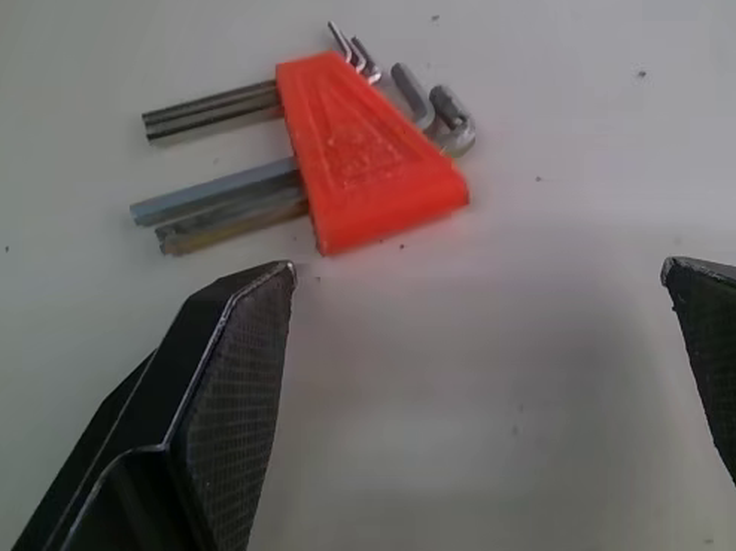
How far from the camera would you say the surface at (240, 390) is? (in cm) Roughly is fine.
about 8 cm
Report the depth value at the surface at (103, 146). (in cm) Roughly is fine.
about 13 cm
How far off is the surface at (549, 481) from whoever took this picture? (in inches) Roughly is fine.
about 4 in
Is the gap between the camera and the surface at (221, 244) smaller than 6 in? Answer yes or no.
yes
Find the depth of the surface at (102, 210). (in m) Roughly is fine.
about 0.12 m
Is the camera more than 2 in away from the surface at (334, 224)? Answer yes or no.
yes
